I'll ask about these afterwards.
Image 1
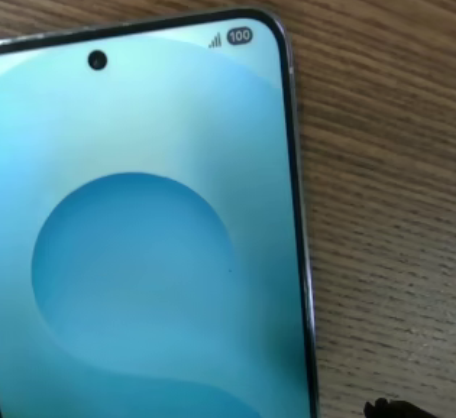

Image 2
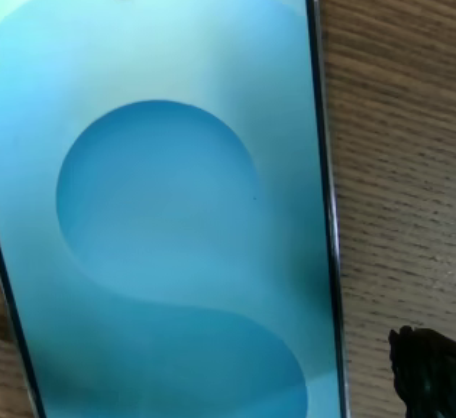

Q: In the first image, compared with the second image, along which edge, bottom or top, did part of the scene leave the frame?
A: Bottom.
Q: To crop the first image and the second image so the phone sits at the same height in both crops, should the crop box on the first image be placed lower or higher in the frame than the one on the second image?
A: Lower.
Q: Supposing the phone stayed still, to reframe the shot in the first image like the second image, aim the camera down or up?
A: Down.
